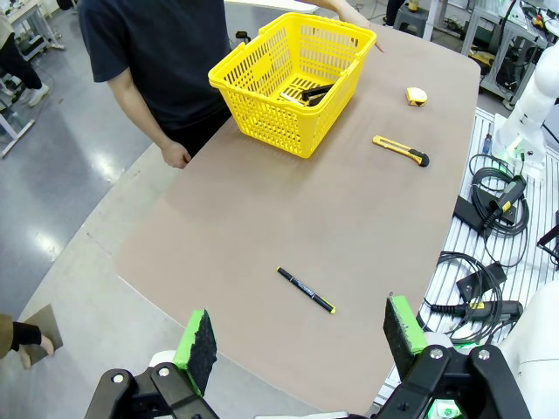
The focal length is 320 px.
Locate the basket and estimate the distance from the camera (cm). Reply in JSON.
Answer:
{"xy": [263, 118], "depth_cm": 63.2}

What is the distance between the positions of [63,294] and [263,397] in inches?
49.40

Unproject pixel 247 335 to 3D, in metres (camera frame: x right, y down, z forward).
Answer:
(-0.054, 0.219, 0.535)

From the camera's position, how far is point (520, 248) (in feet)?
2.33

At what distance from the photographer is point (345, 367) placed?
496 millimetres

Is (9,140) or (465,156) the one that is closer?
(465,156)

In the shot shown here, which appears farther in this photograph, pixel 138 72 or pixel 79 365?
pixel 79 365

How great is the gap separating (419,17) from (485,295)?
7.066ft

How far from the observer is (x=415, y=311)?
1.745ft

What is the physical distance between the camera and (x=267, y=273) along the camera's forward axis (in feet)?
1.94

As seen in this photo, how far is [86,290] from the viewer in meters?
1.50

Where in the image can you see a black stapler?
(315, 91)

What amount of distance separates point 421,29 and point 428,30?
0.12 meters

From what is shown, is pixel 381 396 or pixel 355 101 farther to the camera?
pixel 355 101

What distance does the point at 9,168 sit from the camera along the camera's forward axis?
6.809 ft

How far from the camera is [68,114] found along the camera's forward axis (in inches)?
90.84

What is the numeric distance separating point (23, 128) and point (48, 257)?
1.59 meters

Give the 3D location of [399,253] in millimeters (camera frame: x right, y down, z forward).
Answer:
(240, 80, 591)

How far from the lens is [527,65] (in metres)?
1.66
